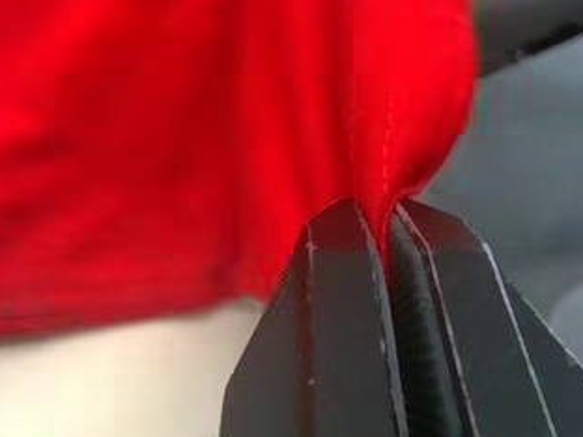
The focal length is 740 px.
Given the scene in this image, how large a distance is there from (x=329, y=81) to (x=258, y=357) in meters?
0.058

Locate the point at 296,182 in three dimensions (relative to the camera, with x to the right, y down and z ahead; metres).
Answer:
(0.001, -0.007, 0.133)

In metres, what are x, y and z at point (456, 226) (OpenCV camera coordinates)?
(0.018, 0.001, 0.081)

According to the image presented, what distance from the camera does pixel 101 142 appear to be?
163 millimetres

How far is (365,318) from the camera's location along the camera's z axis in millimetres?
67

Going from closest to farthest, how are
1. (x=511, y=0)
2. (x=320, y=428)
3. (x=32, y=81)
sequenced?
1. (x=320, y=428)
2. (x=32, y=81)
3. (x=511, y=0)

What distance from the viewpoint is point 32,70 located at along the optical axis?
0.161m

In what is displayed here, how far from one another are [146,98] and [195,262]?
0.039 metres

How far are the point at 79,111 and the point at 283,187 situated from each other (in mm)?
54

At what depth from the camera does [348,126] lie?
9.8 cm

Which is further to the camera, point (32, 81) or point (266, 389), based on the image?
point (32, 81)

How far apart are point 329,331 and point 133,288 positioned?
0.336 ft

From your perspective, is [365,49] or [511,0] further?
[511,0]

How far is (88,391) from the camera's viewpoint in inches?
6.48

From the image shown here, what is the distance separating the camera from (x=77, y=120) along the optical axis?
16.1 centimetres

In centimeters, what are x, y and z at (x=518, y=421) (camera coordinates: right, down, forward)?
(1.8, 1.6, 6.0)

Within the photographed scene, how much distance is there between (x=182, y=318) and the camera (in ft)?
0.548

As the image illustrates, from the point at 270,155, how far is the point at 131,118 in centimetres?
3.9

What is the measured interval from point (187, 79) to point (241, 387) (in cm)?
11.2

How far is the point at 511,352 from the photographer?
0.065m

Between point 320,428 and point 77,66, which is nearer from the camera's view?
point 320,428

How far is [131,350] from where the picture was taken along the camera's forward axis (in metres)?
0.167

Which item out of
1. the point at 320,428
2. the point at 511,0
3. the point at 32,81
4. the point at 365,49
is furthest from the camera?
the point at 511,0
